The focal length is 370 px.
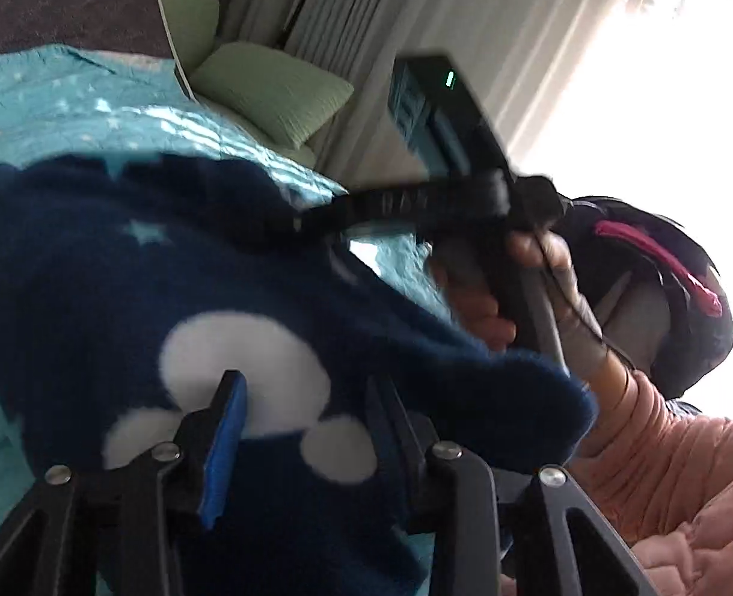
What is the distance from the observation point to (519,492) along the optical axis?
2.77 inches

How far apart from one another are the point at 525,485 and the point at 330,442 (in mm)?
60

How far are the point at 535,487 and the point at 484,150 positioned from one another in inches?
5.73

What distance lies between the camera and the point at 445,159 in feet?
0.568

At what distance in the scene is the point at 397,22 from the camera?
93.6cm

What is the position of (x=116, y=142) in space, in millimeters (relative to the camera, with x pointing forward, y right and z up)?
(401, -344, 223)

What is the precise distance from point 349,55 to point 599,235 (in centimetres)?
94.0

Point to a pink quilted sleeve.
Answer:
(683,470)

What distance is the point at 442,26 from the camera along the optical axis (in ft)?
2.950

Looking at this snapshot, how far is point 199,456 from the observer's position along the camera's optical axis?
2.71 inches

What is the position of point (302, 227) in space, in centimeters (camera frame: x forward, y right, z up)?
(14.2, -2.5, 2.8)

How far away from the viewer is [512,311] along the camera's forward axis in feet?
0.576

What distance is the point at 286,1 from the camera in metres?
1.011

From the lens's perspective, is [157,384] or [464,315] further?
[464,315]

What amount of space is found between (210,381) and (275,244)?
0.068m

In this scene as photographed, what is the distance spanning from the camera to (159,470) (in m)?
0.062

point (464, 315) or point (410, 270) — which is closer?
point (464, 315)

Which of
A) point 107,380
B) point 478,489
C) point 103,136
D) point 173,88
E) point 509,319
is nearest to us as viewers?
point 478,489
